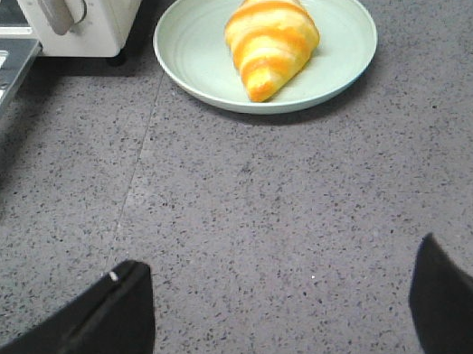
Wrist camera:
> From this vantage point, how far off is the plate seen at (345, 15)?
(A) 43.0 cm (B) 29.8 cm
(A)
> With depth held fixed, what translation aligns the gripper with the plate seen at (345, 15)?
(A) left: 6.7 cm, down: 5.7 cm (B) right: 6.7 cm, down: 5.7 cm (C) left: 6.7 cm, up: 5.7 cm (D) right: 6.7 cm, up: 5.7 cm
(D)
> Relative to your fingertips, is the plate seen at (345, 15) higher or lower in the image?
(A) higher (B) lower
(A)
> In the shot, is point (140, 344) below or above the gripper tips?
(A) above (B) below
(B)
